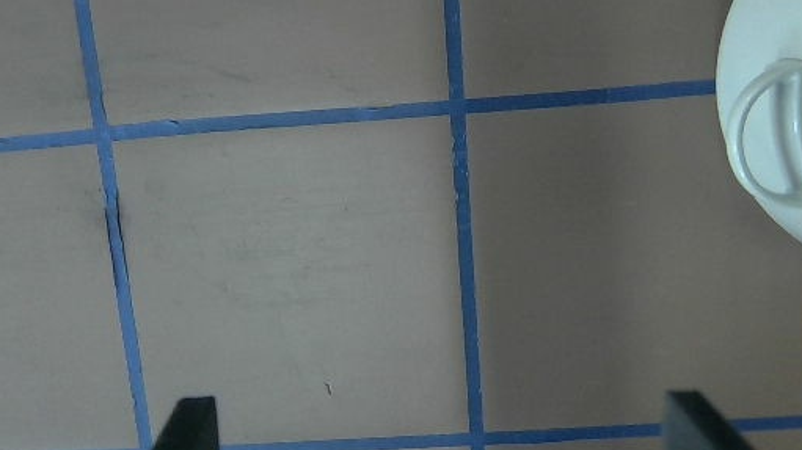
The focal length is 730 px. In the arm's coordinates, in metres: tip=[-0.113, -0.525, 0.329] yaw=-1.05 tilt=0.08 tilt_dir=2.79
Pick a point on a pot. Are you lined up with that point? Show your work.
Pot: pixel (798, 49)
Where the gripper would land: (425, 160)
Offset right in the image: about 0.180 m
Offset up in the image: about 0.074 m
Image right, in the arm's axes = (cos(yaw), sin(yaw)) = (cos(-1.05), sin(-1.05)) = (0.498, -0.867)
Image up, in the arm's axes = (-sin(yaw), cos(yaw)) = (0.867, 0.498)
Move = offset right * image right + offset up * image up = 0.180 * (0.498, -0.867) + 0.074 * (0.867, 0.498) = (0.154, -0.119) m
Target = tip + move = (-0.113, -0.525) + (0.154, -0.119) = (0.041, -0.644) m
Distance to move = sqrt(0.154^2 + (-0.119)^2) = 0.195 m
Lined up (within 0.02 m)? 0.195 >= 0.02, so no
